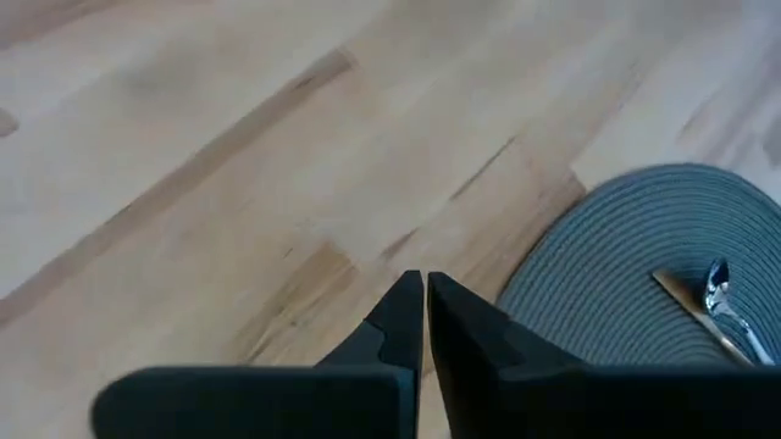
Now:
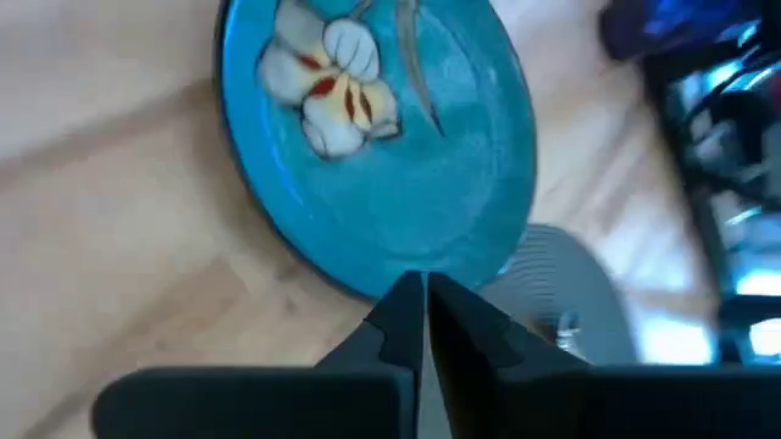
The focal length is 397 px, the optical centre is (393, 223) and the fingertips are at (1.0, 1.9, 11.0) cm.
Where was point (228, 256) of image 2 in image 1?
[336, 241]
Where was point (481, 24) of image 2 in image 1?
out of view
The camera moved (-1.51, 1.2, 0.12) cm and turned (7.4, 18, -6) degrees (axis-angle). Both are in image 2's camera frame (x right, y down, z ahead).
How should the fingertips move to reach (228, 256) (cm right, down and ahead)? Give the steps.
Same point in image 1: (336, 241)
Lens distortion: small
Without the rotation = (336, 241) rotated by (-7.4, -18, 6) degrees = (191, 284)
Disparity in x = 191 - 228 = -37 px
Pixels from centre = 191 - 393 = -202 px
Depth = (focal length · move right - pixels from centre · move ahead) / disparity = (397 · (-1.51) - (-202) · 0.12) / (-37) = (-599.47 - (-24.24)) / (-37) = -575.23 / (-37) = 15.5 cm
Right of the camera = (x - centre x) · depth / focal length = (228 - 393) · 15.5 / 397 = -6.4 cm
Down from the camera = (y - centre y) · depth / focal length = (256 - 223) · 15.5 / 397 = 1.3 cm
Offset = (right, down, depth) - fingertips = (-6.4, 1.3, 15.5) - (1.0, 1.9, 11.0) = (-7.4, -0.6, 4.5) cm
Would closing now pinch that exact spot? no
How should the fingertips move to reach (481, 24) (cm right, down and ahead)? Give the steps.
Same point in image 1: out of view, so can't triangulate
Depth ≈ 25.8 cm
Right of the camera ≈ 5.8 cm
Down from the camera ≈ -13.1 cm
Offset = (right, down, depth) - fingertips = (5.8, -13.1, 25.8) - (1.0, 1.9, 11.0) = (4.8, -15.0, 14.8) cm
Would closing now pinch that exact spot? no
